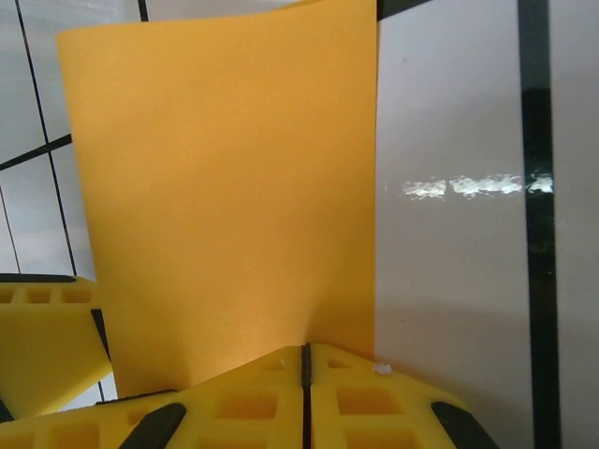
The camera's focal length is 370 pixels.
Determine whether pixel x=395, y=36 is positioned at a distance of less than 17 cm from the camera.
Yes
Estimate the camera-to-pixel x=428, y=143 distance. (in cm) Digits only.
7
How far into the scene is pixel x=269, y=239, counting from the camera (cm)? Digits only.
9
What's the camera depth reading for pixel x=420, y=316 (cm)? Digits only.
7
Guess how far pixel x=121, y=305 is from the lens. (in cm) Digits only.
12
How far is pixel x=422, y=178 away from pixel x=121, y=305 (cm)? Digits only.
10
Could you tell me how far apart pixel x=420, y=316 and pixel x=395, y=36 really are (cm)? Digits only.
5
